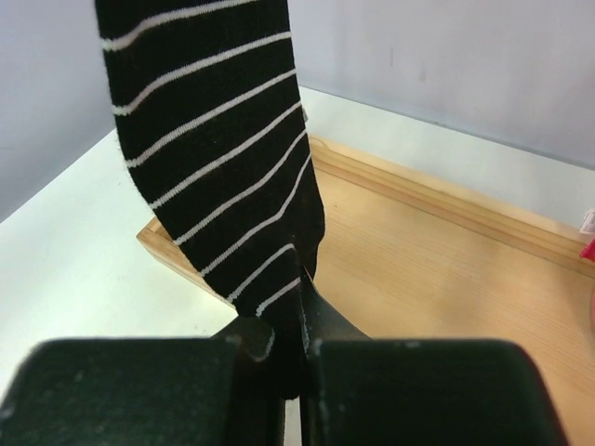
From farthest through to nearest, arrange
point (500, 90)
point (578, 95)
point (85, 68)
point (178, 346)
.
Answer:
1. point (85, 68)
2. point (500, 90)
3. point (578, 95)
4. point (178, 346)

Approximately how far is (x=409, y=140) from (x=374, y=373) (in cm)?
53.8

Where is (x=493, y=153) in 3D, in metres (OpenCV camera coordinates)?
(0.272, -0.097, 0.498)

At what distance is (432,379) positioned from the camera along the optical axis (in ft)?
0.105

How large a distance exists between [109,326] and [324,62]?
19.47 inches

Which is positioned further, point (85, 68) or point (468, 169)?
point (85, 68)

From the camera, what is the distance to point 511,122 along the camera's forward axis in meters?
0.499

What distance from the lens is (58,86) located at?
0.581 m

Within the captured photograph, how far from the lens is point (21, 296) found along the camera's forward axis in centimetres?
44.3

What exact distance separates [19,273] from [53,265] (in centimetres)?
4.3

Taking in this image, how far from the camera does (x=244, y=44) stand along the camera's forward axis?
0.306 ft

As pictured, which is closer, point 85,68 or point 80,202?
point 80,202

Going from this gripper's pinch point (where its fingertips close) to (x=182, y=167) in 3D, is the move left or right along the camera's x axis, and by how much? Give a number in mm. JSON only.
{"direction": "left", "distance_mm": 23}

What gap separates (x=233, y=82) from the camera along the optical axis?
9.1 centimetres

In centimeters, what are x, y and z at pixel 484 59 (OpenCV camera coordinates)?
(24.2, -21.0, 46.0)

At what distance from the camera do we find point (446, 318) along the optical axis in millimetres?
371

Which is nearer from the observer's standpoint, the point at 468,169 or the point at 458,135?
the point at 468,169

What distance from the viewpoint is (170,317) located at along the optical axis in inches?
16.10

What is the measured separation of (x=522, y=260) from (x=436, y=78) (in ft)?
0.907

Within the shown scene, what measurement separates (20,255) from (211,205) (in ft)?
1.719

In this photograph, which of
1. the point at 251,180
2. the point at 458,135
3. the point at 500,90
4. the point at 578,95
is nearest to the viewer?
the point at 251,180

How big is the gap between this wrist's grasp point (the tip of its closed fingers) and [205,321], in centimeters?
28.4

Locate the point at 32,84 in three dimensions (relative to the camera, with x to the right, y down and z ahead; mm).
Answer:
(-402, -213, 548)

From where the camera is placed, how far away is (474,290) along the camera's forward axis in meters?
0.385

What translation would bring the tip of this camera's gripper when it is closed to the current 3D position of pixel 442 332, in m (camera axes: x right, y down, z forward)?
(0.150, 0.088, 0.215)

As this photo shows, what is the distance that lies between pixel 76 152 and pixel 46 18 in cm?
20.4

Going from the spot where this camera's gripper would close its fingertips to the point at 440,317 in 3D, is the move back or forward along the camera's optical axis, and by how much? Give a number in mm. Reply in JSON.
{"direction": "forward", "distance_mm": 223}
